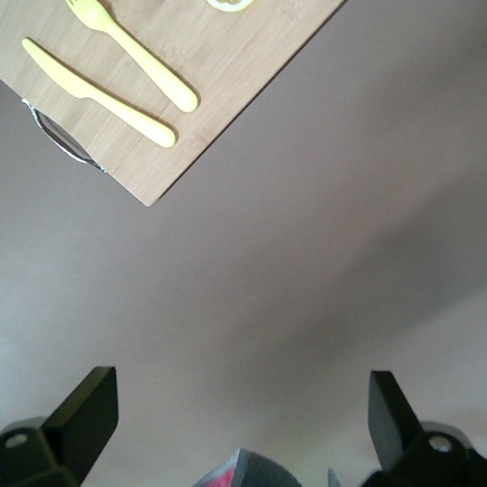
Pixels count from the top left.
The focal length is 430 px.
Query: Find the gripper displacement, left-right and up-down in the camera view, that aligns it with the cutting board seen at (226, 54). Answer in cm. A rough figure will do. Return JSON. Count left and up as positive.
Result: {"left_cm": 3, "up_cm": 18}
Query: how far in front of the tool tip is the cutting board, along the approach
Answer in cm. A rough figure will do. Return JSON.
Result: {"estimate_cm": 24}
